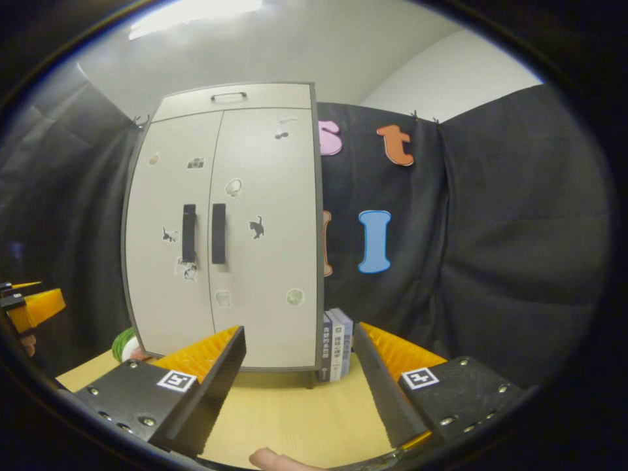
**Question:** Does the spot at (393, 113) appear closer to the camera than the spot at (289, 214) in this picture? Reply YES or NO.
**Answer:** NO

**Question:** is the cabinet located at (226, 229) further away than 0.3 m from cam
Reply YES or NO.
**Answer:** YES

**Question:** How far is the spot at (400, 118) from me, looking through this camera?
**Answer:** 1.078 m

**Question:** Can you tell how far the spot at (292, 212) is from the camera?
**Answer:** 0.511 m

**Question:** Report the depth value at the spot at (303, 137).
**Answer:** 0.527 m

